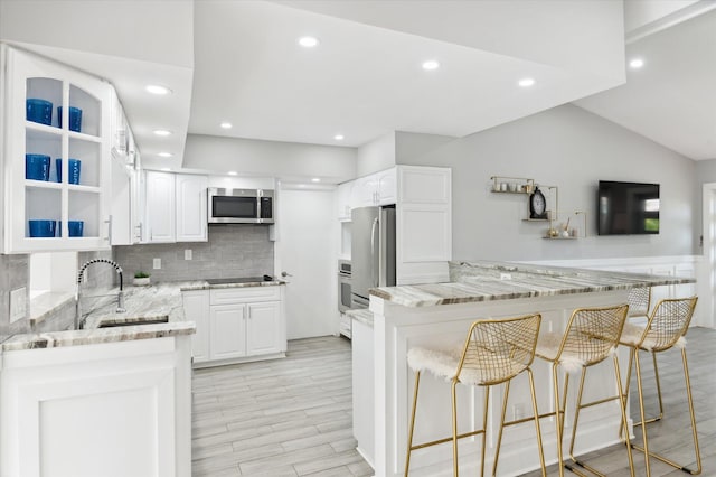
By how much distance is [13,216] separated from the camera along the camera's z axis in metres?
1.58

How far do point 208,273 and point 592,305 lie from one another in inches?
158

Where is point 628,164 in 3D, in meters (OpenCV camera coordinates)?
(3.75, -1.03, 5.84)

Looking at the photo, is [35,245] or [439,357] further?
[439,357]

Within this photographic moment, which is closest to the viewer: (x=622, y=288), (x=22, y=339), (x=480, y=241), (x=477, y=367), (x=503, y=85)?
(x=22, y=339)

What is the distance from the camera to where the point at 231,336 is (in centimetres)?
450

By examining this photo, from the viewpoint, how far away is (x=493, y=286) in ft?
8.23

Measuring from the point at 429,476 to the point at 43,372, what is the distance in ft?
6.27

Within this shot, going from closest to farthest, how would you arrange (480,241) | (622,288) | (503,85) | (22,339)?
(22,339), (622,288), (503,85), (480,241)

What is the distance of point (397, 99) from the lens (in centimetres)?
336

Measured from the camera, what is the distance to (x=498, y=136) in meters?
4.92

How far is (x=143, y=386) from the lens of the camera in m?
1.77

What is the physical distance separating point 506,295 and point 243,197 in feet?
11.4

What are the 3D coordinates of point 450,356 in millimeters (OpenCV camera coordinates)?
(464, 594, 2115)

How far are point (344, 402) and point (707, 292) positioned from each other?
6.07 metres

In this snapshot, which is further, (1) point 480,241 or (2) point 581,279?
(1) point 480,241

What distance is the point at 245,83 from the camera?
306cm

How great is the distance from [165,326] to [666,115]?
20.5ft

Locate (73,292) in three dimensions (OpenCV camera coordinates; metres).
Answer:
(-1.84, 0.35, 2.71)

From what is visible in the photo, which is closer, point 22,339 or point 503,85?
point 22,339

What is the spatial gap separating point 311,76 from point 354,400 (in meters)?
2.20

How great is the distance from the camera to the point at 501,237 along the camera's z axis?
4.90 meters

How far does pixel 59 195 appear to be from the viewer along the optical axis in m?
1.77
